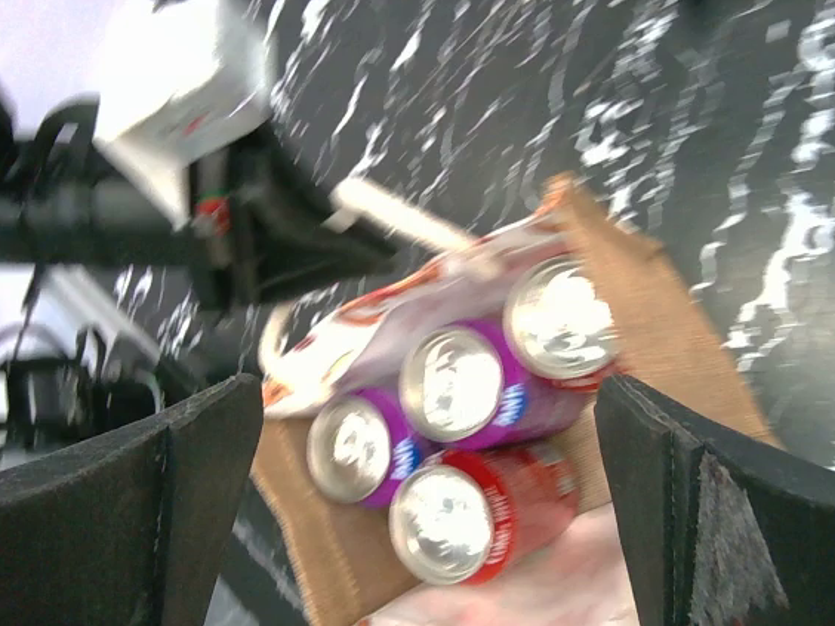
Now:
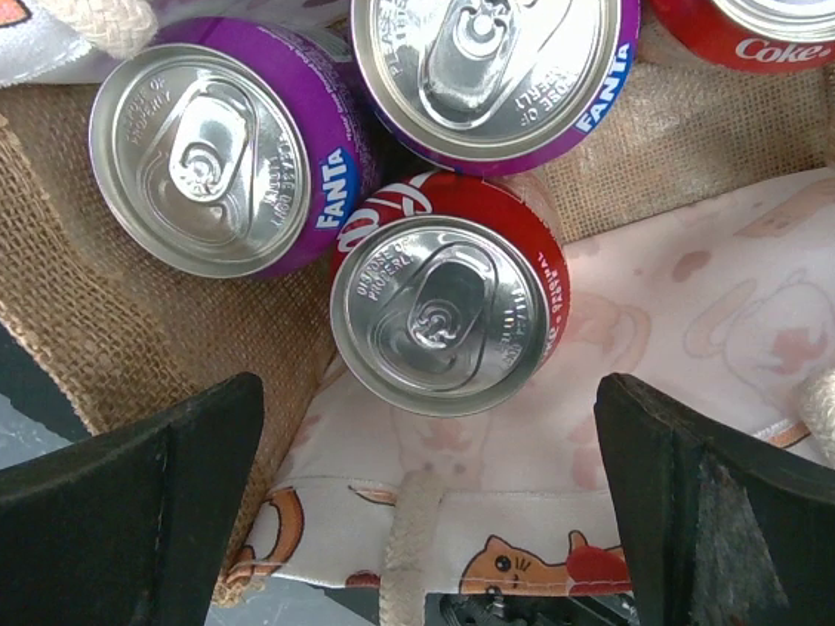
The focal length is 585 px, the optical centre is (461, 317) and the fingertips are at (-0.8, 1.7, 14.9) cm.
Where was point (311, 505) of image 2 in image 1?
out of view
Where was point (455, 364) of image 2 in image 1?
[451, 552]
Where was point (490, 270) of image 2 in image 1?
[465, 493]
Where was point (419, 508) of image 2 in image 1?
out of view
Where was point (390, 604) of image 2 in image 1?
out of view
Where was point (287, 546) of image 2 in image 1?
out of view
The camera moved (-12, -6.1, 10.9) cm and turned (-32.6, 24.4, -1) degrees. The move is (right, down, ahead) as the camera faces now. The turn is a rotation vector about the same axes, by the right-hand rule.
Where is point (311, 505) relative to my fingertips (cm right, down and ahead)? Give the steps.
Match in image 1: out of view, so can't triangulate
Depth ≈ 14.8 cm
Right of the camera = (x - centre x) × depth / focal length = (311 - 461) × 14.8 / 585 = -3.8 cm
Down from the camera = (y - centre y) × depth / focal length = (505 - 317) × 14.8 / 585 = 4.8 cm
Offset = (right, down, depth) - fingertips = (-3.8, 4.8, 14.8) - (-0.8, 1.7, 14.9) = (-3.0, 3.1, -0.1) cm
Between the fingers? no
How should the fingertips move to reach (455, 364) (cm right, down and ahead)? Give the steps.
Match in image 1: (451, 552)
Lens distortion: small
With the camera's turn undone = (451, 552) rotated by (32.6, -24.4, 1) degrees = (184, 204)
Shift in x = 184 - 455 = -271 px
Pixels from centre = 184 - 461 = -277 px
Depth = (focal length × move right - pixels from centre × move ahead) / shift = (585 × (-12) - (-277) × 10.9) / (-271) = (-7020 - (-3019.3)) / (-271) = -4000.7 / (-271) = 14.8 cm
Right of the camera = (x - centre x) × depth / focal length = (455 - 461) × 14.8 / 585 = -0.2 cm
Down from the camera = (y - centre y) × depth / focal length = (364 - 317) × 14.8 / 585 = 1.2 cm
Offset = (right, down, depth) - fingertips = (-0.2, 1.2, 14.8) - (-0.8, 1.7, 14.9) = (0.6, -0.5, -0.1) cm
Between the fingers? yes
